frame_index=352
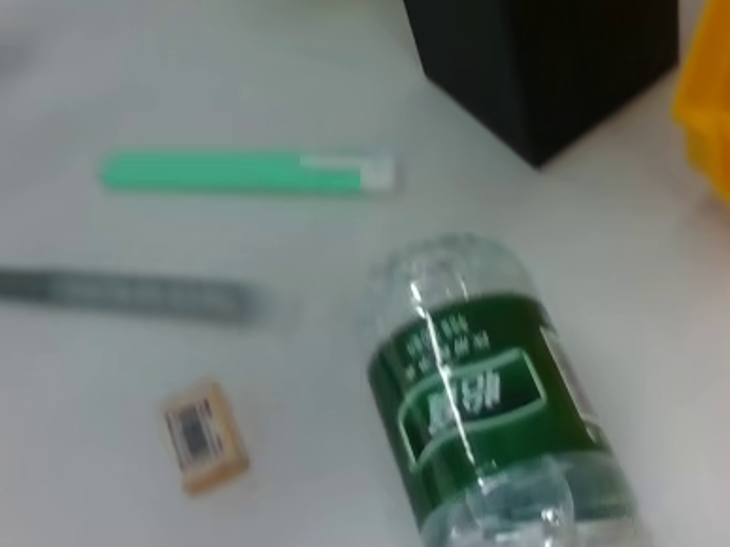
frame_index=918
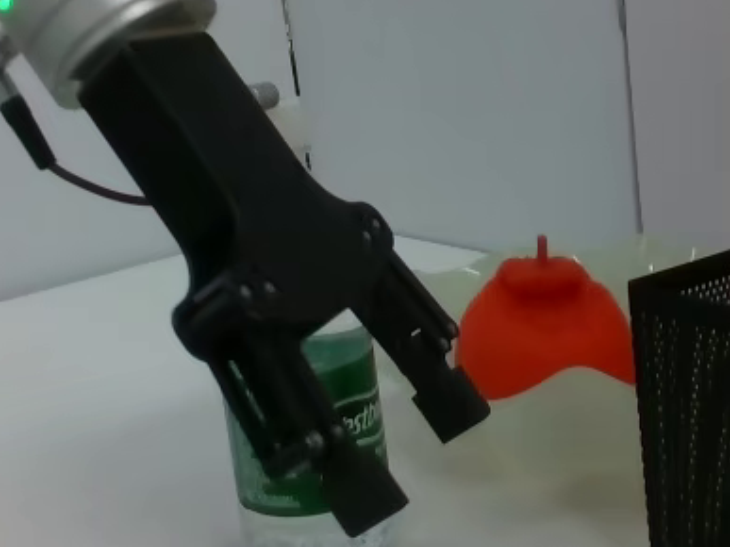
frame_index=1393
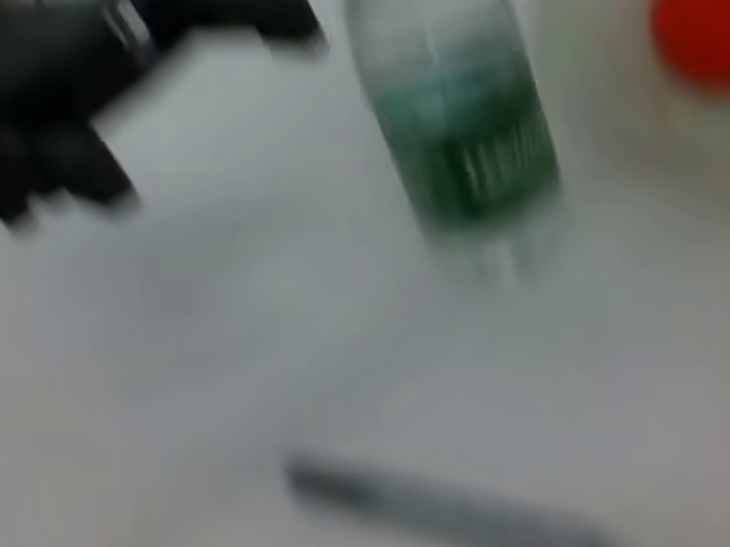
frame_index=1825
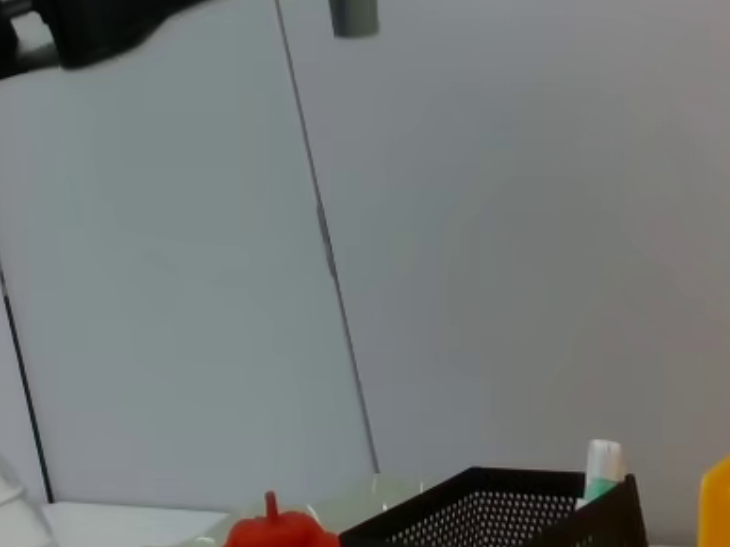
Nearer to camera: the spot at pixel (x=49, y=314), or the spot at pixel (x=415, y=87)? I'd say the spot at pixel (x=415, y=87).
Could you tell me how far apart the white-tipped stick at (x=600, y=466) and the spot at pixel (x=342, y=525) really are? approx 11.0 in
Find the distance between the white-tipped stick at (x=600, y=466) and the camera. The depth is 14.6 in.
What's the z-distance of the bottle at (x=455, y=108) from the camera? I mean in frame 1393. I'd say 15.1 in.
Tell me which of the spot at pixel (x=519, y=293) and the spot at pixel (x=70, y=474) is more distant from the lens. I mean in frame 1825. The spot at pixel (x=70, y=474) is further away.
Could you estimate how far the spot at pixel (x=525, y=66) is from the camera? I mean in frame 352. Around 14.8 in.
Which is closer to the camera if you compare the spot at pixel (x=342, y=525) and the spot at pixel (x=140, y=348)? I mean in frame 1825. The spot at pixel (x=342, y=525), it seems.
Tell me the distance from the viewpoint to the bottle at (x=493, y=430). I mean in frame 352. 12.2 in, roughly.
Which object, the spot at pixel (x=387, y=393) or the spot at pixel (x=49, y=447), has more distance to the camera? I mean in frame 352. The spot at pixel (x=49, y=447) is further away.
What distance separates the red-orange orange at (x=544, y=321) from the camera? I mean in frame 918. Maybe 21.1 in.
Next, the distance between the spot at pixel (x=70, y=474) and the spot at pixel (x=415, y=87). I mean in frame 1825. The distance is about 20.8 in.
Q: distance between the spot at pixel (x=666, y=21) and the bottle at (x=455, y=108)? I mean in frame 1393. It's about 5.6 in.
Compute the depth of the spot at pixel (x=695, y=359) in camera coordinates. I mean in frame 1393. The depth is 14.6 in.
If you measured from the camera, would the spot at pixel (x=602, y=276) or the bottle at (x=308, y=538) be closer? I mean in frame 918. It's the bottle at (x=308, y=538).
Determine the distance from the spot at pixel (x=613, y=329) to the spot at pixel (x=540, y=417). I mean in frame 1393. It's about 1.7 in.
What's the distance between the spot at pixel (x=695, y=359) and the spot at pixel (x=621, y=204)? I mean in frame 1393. Close to 3.5 in.
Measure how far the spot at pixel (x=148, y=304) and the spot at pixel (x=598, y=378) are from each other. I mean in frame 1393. Approximately 8.1 in.
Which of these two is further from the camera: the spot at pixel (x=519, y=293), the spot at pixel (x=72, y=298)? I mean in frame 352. Probably the spot at pixel (x=72, y=298).
